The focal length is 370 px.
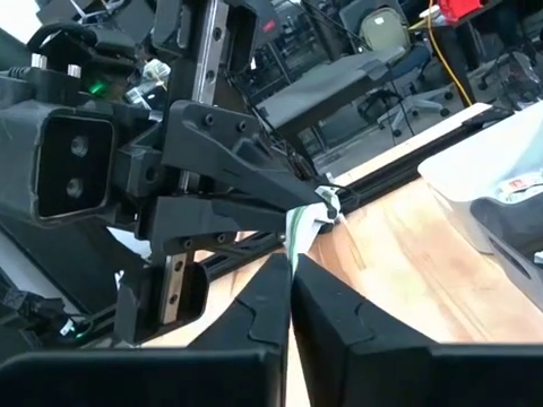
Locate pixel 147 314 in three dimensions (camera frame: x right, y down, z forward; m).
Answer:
(-0.064, 0.057, 0.185)

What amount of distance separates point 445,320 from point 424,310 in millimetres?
26

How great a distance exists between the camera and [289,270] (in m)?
0.092

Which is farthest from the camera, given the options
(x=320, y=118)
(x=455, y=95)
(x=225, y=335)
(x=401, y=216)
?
(x=455, y=95)

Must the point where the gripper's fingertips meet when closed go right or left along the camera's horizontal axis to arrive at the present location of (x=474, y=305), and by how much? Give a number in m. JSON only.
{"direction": "right", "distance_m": 0.194}

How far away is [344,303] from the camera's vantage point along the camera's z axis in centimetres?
7.2

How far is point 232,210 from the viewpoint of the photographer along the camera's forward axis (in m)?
0.164

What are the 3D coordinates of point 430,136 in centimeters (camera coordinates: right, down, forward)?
(32.3, -13.7, 75.6)

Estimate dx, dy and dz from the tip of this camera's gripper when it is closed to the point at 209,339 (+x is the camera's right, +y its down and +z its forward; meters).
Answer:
(-0.016, 0.004, -0.051)

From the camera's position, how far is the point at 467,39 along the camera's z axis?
9.216 feet

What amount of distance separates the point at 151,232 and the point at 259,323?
0.124 m

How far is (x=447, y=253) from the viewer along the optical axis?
448 millimetres

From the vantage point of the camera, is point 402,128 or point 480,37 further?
point 402,128

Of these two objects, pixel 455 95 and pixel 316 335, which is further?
pixel 455 95

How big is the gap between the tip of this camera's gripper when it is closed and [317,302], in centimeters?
3.6

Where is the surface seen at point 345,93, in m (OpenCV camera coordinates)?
(0.195, -0.291, 0.974)

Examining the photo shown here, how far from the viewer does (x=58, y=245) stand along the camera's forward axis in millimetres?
2524

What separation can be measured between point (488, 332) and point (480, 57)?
10.208 feet

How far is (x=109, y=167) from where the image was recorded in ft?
0.554

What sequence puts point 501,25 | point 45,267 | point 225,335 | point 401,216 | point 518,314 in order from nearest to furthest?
point 225,335
point 518,314
point 401,216
point 501,25
point 45,267

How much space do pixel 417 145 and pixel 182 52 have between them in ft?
2.237

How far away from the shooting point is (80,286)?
2.545 m

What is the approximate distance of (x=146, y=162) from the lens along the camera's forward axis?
0.548 feet

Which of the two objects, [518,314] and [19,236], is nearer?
[518,314]

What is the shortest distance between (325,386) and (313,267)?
29 mm

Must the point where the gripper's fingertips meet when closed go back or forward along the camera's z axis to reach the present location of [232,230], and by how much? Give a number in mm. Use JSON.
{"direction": "forward", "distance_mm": 57}

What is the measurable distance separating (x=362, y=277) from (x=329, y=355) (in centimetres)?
44.6
